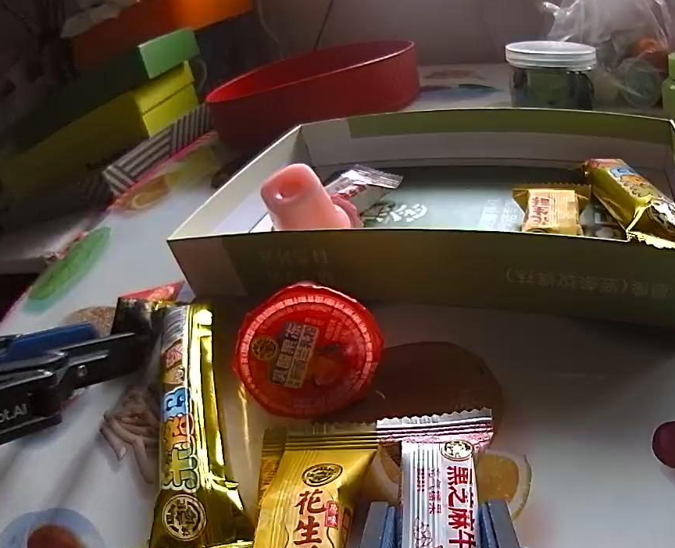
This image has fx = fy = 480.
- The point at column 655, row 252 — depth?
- 0.135 m
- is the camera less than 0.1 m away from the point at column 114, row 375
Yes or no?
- no
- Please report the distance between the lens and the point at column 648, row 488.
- 0.105 m
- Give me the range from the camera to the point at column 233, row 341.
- 0.212 m
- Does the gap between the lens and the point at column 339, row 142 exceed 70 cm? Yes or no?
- no
